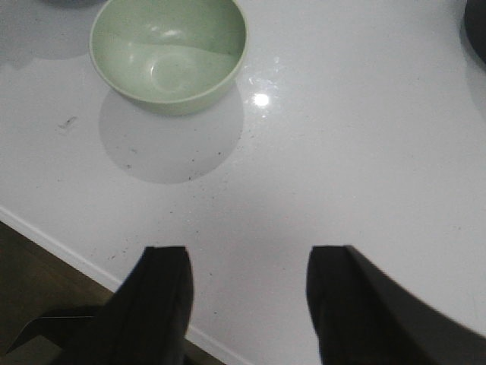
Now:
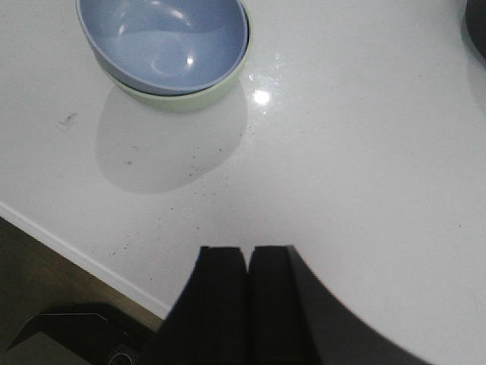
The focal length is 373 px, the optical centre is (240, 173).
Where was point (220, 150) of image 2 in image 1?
[219, 153]
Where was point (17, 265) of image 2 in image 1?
[17, 268]
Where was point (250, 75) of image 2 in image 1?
[250, 79]
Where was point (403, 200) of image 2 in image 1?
[402, 203]
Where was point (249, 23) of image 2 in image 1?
[248, 26]
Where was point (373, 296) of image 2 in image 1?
hidden
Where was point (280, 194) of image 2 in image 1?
[279, 197]
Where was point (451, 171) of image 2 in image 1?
[450, 174]
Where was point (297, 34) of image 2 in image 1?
[296, 38]
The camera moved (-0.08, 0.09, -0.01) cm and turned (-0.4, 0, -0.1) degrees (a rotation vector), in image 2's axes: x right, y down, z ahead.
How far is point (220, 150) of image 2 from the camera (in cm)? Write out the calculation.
Match in image 1: (219, 153)
Lens distortion: small
Corrected for the turn = (219, 153) rotated by (0.4, 0, 0.1) degrees = (219, 150)
Parallax in x = 219 - 220 = -1 px, too small to triangulate
Depth ≈ 34.3 cm
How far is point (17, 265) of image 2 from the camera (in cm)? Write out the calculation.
Match in image 1: (17, 268)
Lens distortion: small
Corrected for the turn = (17, 268) rotated by (0.4, 0, 0.1) degrees = (17, 265)
Parallax in x = 17 - 17 = 0 px, too small to triangulate
Depth ≈ 103.2 cm
